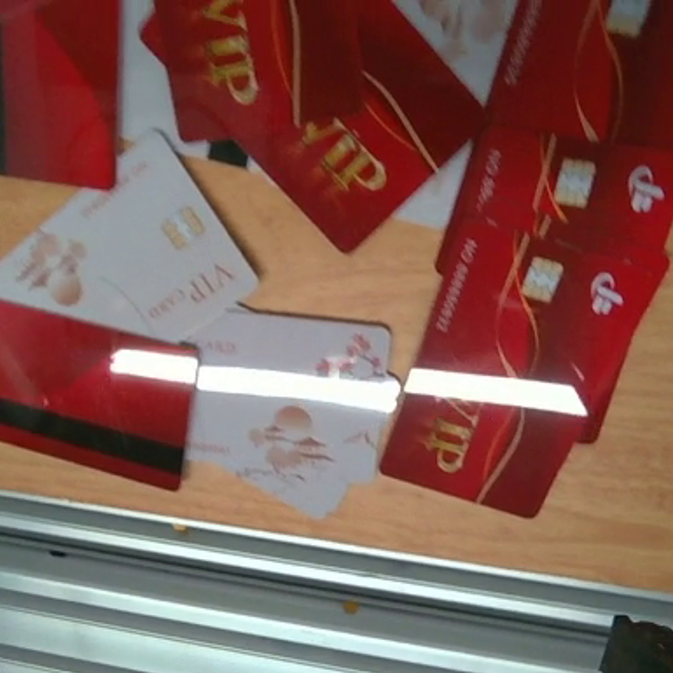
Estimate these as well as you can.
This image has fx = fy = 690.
Would a small rightward shift of the gripper, as seen by the wrist camera, take it toward or away from the bowed red card at pixel column 535, row 315? toward
If a crop mistakenly cut the red VIP card at pixel column 105, row 401 out of the photo, which half was removed, left or right? left
Loading items starting from the right side of the image, is the bowed red card at pixel column 535, row 315 loaded after or before the red VIP card at pixel column 105, row 401? before
